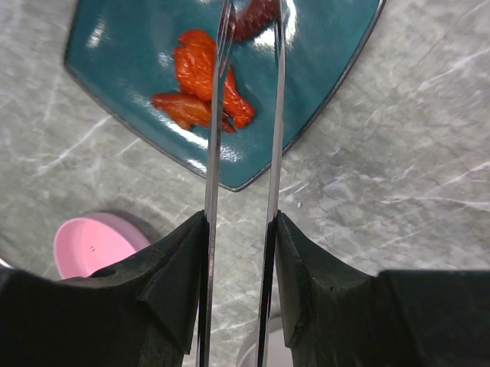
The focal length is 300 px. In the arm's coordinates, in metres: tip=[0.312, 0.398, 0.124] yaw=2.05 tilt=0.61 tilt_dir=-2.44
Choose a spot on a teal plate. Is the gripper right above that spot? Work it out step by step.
Teal plate: pixel (123, 40)
Where the gripper would land: (261, 175)
Gap right in the image ≈ -0.102 m
Gap up in the image ≈ 0.098 m
Image right, in the arm's axes = (cos(yaw), sin(yaw)) = (cos(2.05), sin(2.05)) = (-0.461, 0.887)
Image up, in the arm's axes = (-sin(yaw), cos(yaw)) = (-0.887, -0.461)
Move = gap right × image right + gap up × image up = -0.102 × (-0.461, 0.887) + 0.098 × (-0.887, -0.461) = (-0.040, -0.136) m
Goal = tip + move = (0.312, 0.398) + (-0.040, -0.136) = (0.272, 0.262) m
Length of the move = √((-0.040)² + (-0.136)²) = 0.142 m
Lined up (within 0.02 m)? 0.142 ≥ 0.02, so no
